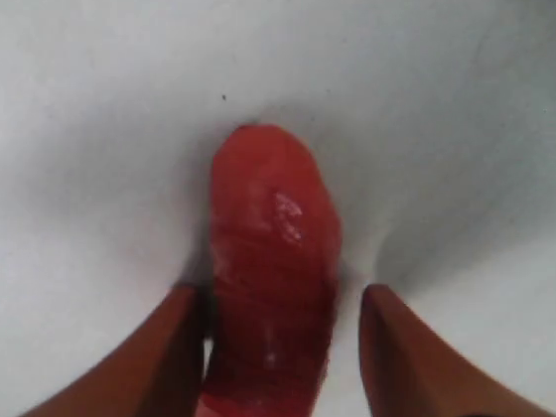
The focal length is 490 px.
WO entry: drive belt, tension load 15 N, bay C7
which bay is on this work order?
The work order lists bay C7.
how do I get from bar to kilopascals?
Multiply the bar value by 100 to get kilopascals.
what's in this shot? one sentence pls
A blurry close-up of a long, rounded, shiny red object on a pale surface, with two dark gripper fingertips on either side of its lower part.
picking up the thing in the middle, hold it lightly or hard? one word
Lightly
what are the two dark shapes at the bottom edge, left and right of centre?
They look like the tips of the gripper's fingers.
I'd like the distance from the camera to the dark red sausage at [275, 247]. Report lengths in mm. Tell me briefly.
99 millimeters from the camera.
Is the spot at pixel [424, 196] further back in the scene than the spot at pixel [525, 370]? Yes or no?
No.
